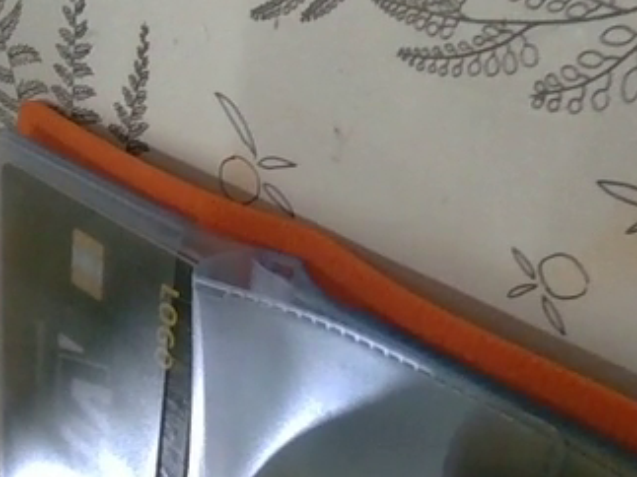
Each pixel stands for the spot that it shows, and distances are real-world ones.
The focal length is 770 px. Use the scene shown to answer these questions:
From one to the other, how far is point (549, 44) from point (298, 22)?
3.6cm

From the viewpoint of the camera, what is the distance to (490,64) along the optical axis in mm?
89

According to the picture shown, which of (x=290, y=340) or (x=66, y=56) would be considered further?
(x=66, y=56)

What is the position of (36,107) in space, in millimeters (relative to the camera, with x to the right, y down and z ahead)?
(-55, -25, 148)

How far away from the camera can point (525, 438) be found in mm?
88

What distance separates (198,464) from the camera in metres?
0.128

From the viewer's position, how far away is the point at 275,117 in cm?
11.2

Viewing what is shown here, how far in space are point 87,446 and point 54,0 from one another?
0.086 metres

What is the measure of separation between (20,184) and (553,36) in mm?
102

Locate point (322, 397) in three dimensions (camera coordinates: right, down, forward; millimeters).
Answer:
(1, 22, 106)

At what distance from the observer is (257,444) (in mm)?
117

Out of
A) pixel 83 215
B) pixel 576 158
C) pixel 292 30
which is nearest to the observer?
pixel 576 158

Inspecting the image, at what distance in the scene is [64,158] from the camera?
0.454 ft

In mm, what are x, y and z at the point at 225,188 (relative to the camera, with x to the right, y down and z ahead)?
(-15, -8, 122)

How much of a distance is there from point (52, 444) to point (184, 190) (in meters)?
0.073

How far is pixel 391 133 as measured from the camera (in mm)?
100

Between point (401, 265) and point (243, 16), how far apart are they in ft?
0.140

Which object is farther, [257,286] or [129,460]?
[129,460]

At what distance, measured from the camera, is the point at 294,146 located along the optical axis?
111 mm

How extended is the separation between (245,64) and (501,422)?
6.2 centimetres

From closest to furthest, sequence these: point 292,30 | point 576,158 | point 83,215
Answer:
point 576,158, point 292,30, point 83,215

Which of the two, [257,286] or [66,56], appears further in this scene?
[66,56]

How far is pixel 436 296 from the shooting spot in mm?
102
